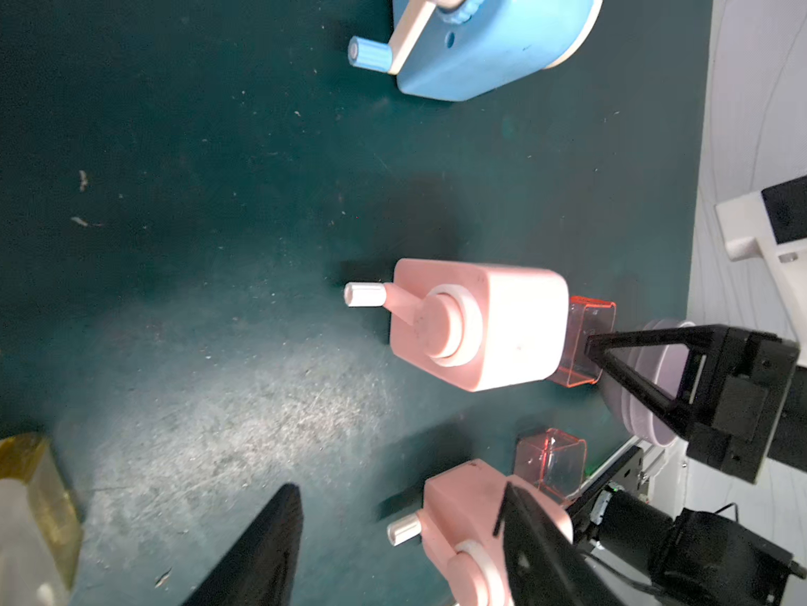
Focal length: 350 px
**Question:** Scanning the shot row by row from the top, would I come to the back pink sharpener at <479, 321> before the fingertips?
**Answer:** Yes.

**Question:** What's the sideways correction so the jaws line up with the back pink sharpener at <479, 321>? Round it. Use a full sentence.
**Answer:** Relative to the jaws, the side-to-side position of the back pink sharpener at <479, 321> is 0.03 m right.

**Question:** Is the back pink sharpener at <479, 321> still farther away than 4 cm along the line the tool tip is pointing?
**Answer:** Yes.

